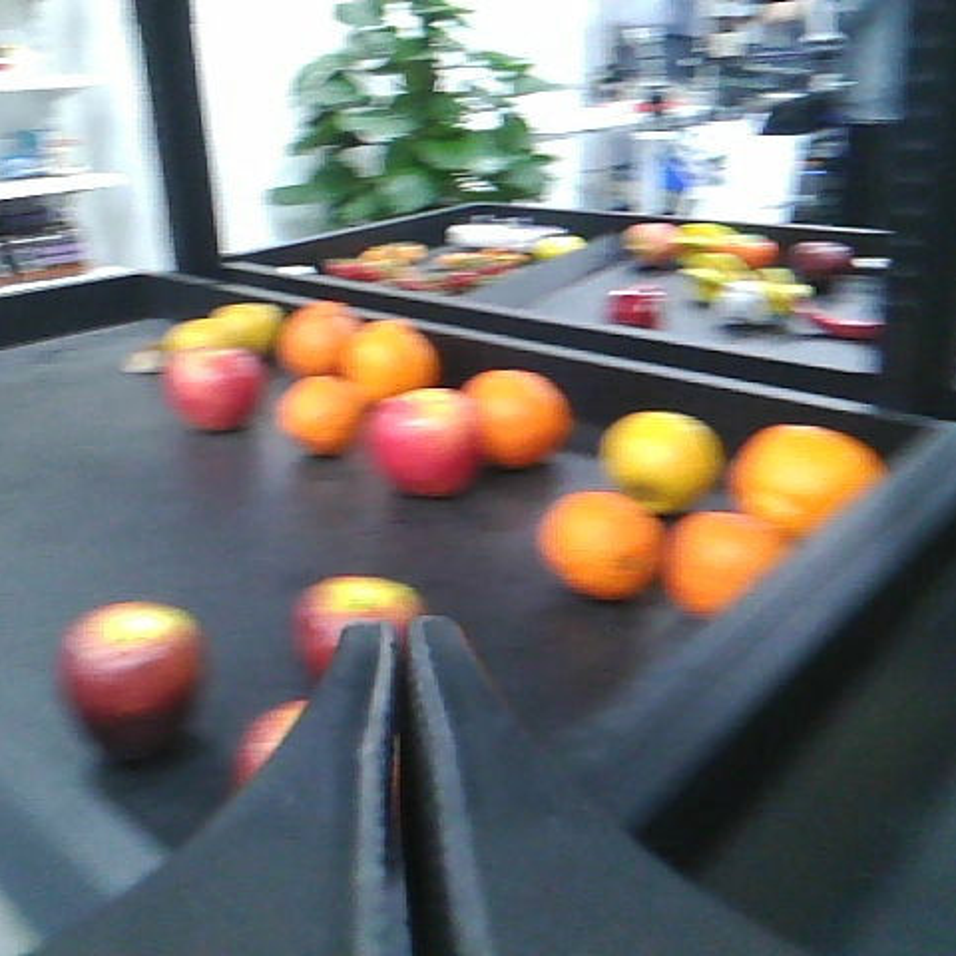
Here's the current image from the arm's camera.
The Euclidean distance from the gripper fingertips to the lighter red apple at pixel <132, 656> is 41.9 cm.
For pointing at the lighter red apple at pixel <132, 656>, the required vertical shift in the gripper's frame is down.
